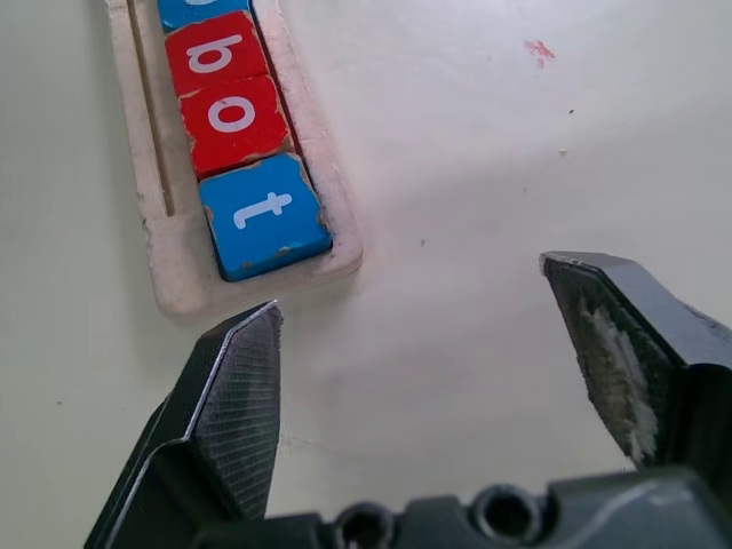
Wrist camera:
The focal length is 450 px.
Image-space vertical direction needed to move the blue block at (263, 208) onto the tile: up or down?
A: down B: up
B: up
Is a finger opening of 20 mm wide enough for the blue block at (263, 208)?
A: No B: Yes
A: No
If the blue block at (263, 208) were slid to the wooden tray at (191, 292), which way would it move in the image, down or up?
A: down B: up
A: down
